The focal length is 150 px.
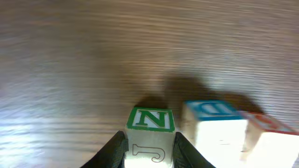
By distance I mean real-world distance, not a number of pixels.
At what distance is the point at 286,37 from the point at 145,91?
10.8cm

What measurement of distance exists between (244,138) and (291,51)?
73 mm

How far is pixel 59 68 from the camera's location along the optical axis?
0.338 feet

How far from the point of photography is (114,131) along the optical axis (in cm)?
12.0

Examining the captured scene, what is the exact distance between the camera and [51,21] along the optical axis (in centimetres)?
9.4

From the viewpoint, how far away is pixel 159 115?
100mm

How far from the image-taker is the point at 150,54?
0.342 ft

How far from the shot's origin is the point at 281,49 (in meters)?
0.11

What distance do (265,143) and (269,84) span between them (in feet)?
0.16

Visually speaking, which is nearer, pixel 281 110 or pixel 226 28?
pixel 226 28

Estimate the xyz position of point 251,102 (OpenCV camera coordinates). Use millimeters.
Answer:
(83, 16, 121)

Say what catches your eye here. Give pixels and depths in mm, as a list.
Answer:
- red-printed block (274,135): 94 mm

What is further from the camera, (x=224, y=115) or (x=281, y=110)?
(x=281, y=110)

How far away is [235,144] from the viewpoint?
0.305 ft

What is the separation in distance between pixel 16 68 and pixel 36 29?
0.03 meters

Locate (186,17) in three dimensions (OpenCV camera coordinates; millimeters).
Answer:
(25, -43, 99)

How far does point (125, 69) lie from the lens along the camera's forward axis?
106 millimetres
